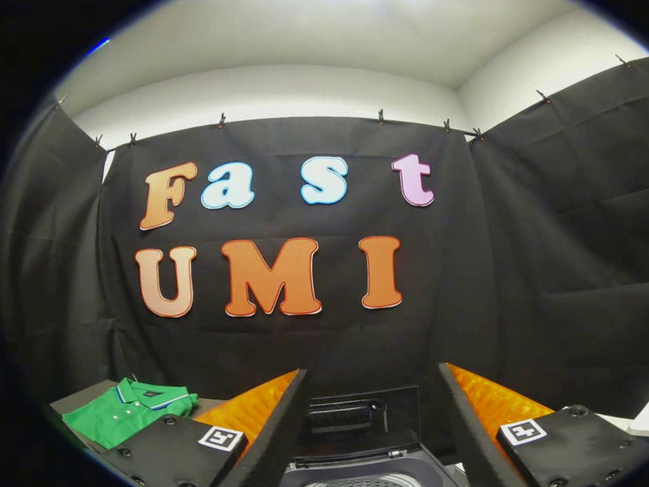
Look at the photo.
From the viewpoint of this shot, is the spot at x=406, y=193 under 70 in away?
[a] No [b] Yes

[b] Yes

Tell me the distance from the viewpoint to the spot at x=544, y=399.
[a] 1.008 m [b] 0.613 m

[b] 0.613 m

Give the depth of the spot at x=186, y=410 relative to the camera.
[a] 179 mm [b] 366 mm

[b] 366 mm

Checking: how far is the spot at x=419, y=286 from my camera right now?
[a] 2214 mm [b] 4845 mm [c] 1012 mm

[c] 1012 mm

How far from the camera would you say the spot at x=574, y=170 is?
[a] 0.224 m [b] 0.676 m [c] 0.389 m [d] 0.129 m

[b] 0.676 m

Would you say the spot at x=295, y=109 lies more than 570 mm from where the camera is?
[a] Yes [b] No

[a] Yes

